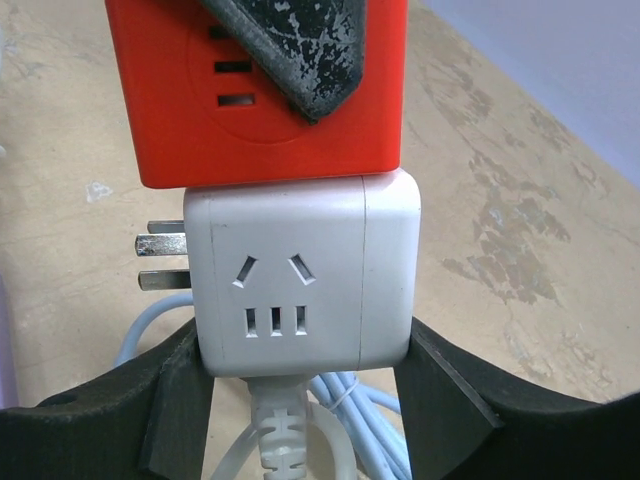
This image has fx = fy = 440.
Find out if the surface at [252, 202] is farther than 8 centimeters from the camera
Yes

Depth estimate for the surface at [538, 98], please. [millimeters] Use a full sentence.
The depth of the surface at [538, 98] is 579 millimeters.

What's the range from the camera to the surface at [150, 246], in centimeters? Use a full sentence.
The range from the camera to the surface at [150, 246] is 11.5 centimeters.

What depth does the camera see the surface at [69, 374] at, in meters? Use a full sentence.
Looking through the camera, the surface at [69, 374] is about 0.225 meters away.

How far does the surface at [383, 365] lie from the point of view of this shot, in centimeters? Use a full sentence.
Relative to the camera, the surface at [383, 365] sits at a depth of 11.4 centimeters.

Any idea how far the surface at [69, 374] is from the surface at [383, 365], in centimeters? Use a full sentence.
The straight-line distance between the surface at [69, 374] and the surface at [383, 365] is 19.0 centimeters.

